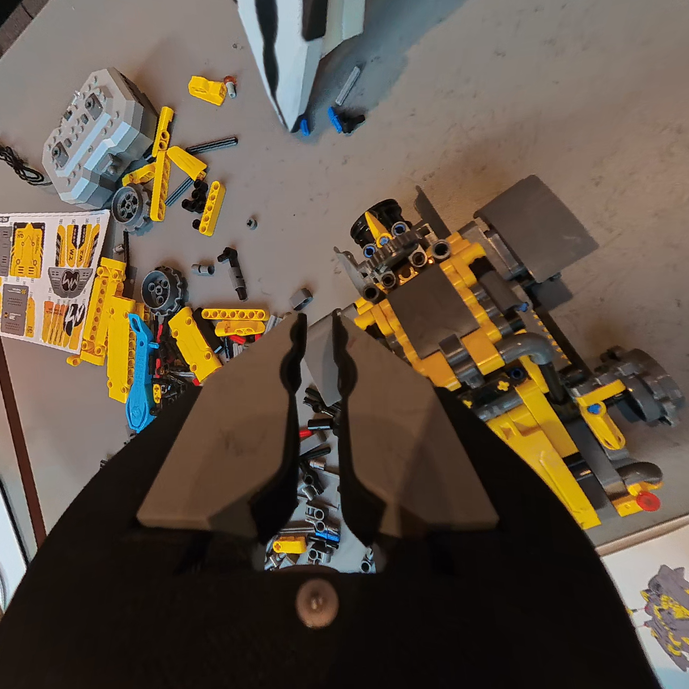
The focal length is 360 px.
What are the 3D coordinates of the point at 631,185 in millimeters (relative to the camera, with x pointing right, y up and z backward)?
(143, 79, -194)

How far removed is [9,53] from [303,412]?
0.487 metres

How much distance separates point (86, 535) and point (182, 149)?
309 mm

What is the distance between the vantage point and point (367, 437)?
8.1cm

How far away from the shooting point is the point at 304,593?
5.0cm

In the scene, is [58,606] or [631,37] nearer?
[58,606]

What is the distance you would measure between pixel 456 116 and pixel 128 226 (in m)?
0.256

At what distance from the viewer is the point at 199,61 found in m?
0.281

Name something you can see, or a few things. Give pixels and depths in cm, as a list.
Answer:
- yellow-and-grey brick vehicle [473,340]: 13.1 cm

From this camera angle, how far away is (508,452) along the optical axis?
0.259 ft

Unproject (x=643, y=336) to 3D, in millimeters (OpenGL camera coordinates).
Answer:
(148, 3, -191)

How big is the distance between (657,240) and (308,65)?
8.02 inches

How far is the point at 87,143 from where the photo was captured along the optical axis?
27.2 centimetres

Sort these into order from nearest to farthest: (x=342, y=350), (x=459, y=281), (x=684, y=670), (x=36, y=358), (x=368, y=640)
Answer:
(x=368, y=640), (x=342, y=350), (x=459, y=281), (x=684, y=670), (x=36, y=358)

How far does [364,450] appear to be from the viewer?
77 millimetres

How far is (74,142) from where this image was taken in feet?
0.901

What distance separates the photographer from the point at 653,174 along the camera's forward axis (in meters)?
0.191

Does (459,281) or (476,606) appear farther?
(459,281)
